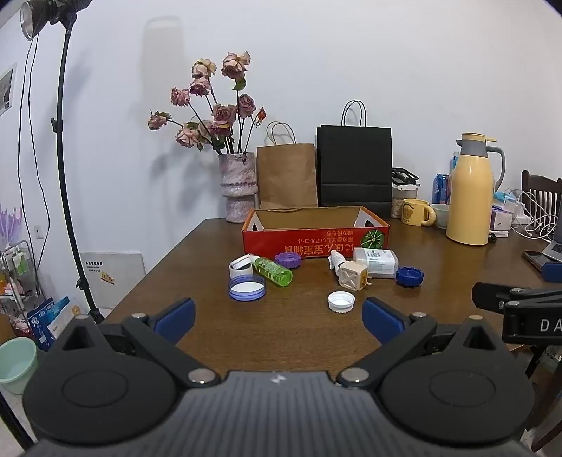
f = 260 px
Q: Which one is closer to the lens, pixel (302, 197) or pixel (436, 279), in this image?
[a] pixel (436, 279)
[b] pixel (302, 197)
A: a
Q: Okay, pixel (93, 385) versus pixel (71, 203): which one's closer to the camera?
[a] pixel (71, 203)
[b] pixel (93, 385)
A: b
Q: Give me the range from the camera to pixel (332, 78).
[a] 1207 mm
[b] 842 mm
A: b
